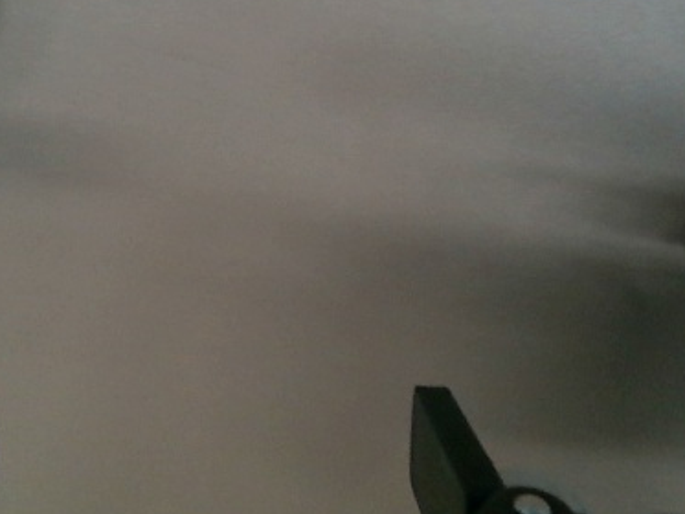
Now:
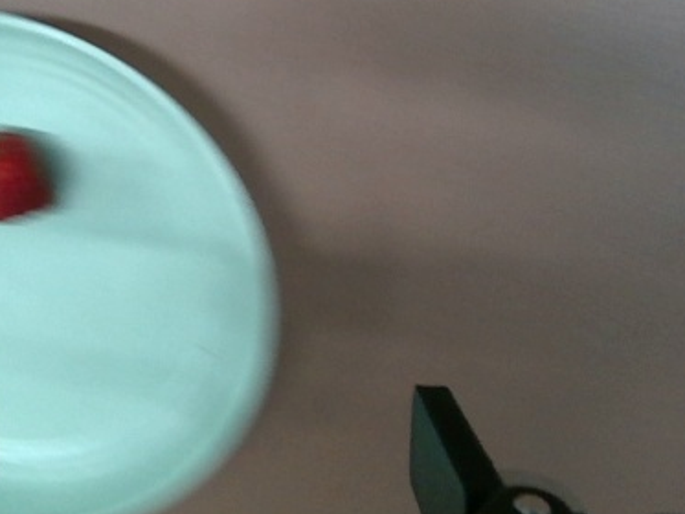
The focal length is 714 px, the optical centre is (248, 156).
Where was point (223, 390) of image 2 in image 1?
out of view
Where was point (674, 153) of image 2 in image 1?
out of view
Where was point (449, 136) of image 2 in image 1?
out of view
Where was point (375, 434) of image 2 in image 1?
[58, 86]
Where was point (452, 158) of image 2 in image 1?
out of view
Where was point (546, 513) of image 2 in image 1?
on the gripper
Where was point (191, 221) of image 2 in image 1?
out of view
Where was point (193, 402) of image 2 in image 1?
out of view
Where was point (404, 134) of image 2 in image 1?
out of view
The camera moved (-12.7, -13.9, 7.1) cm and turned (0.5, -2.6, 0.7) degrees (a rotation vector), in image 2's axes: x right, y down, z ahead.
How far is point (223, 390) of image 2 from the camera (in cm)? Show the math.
Same point in image 1: out of view, so can't triangulate
Depth by eye ~ 25.9 cm
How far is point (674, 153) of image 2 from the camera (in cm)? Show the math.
Same point in image 1: out of view, so can't triangulate
Depth by eye ~ 24.0 cm
